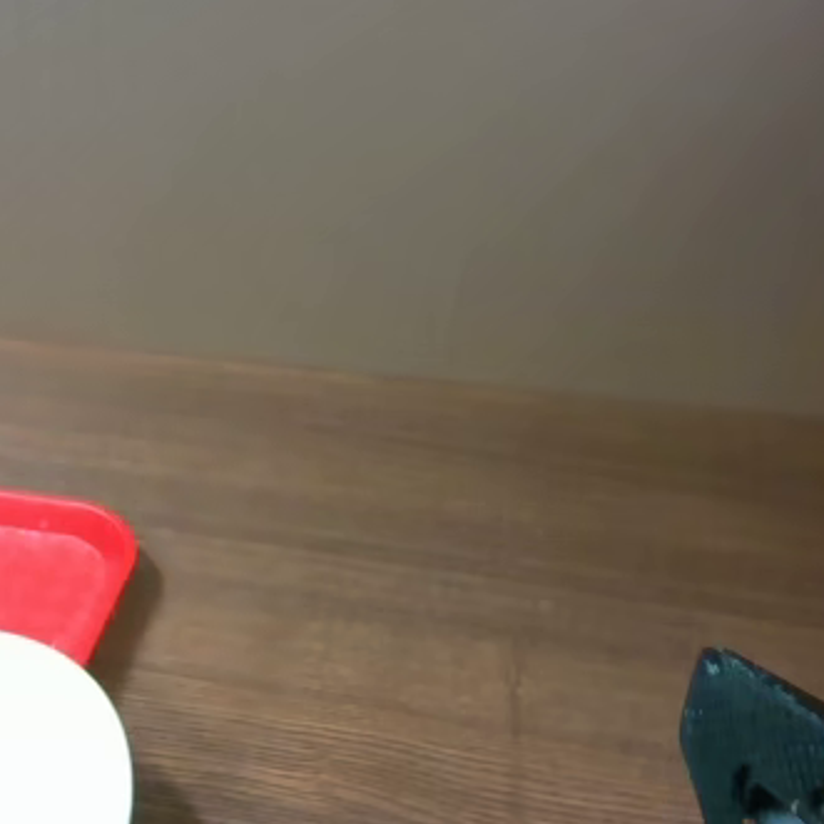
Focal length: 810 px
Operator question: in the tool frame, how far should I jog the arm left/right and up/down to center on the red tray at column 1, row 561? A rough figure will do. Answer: 15cm left and 17cm down
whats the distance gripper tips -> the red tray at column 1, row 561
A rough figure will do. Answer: about 34cm
